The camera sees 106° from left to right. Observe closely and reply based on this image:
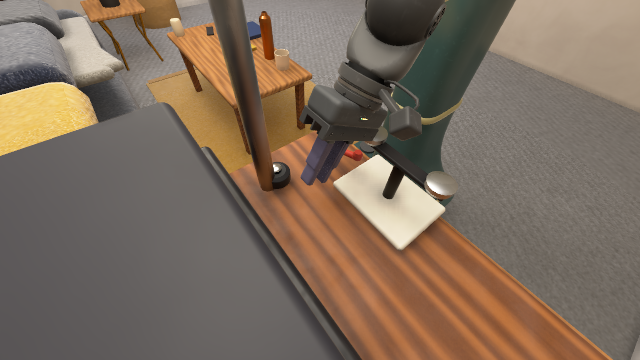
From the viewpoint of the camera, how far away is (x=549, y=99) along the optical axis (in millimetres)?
2267

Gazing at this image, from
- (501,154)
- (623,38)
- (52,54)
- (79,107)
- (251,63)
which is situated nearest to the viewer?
(251,63)

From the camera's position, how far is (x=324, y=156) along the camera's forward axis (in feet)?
1.063

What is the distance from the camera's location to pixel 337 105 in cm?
25.6

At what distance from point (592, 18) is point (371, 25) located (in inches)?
128.02

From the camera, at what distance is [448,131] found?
76.69 inches

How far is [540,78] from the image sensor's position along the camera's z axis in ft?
8.185

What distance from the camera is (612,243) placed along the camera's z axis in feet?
4.579

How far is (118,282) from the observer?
0.147 meters

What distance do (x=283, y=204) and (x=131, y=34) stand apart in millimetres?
3643

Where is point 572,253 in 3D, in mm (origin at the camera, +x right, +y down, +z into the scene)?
(1401, 408, 1351)

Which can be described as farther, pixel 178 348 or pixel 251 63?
pixel 251 63

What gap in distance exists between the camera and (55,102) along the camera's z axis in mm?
919

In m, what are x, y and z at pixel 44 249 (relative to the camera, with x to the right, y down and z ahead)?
(-0.178, 0.045, 0.157)

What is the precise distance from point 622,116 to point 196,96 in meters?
3.732

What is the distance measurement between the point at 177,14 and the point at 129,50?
0.840m

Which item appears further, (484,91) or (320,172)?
(484,91)

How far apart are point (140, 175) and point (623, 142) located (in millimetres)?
3098

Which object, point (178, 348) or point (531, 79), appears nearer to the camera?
point (178, 348)

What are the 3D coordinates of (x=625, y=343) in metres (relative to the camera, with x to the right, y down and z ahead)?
(1.377, 0.737, 1.098)

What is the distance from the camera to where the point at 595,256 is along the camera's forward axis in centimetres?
134.5

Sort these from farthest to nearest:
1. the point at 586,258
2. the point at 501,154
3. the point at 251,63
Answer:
the point at 501,154
the point at 586,258
the point at 251,63

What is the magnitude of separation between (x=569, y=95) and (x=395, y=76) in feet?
10.361
